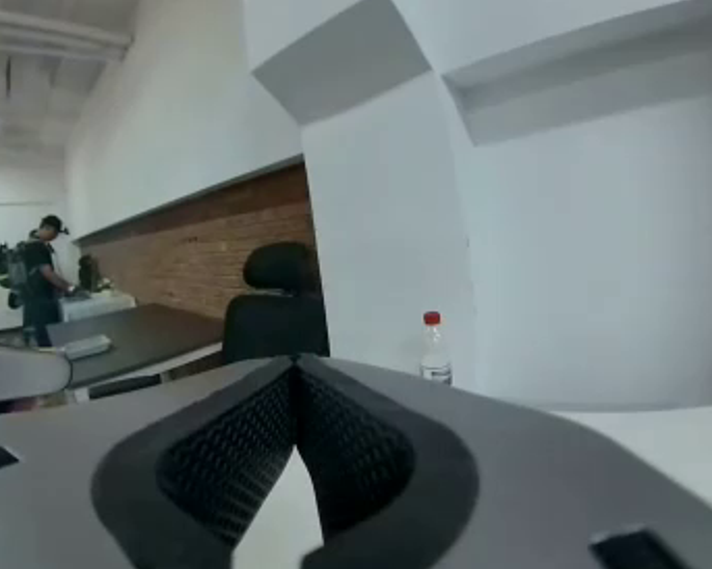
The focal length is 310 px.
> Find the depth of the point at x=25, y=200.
That's 252.5cm.
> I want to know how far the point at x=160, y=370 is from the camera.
Roughly 104.2cm.
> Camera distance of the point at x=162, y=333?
132.5cm.
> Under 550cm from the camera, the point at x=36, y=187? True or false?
true
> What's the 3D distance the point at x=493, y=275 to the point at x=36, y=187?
Close to 483.5cm.
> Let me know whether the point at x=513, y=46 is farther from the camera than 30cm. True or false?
true
